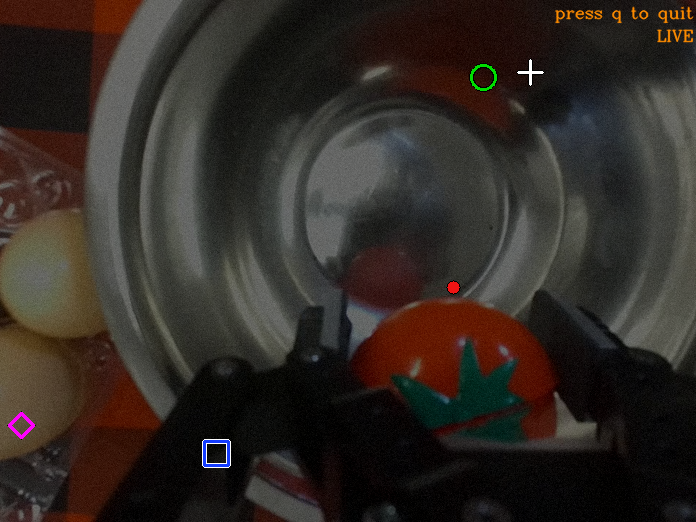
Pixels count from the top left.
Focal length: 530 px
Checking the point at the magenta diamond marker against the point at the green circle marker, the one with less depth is the point at the magenta diamond marker.
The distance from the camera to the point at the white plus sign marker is 19.7 centimeters.
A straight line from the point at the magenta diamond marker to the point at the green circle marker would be 20.4 centimeters long.
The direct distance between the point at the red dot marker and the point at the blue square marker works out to 14.7 centimeters.
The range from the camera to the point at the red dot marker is 22.2 centimeters.
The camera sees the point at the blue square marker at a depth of 9.3 centimeters.
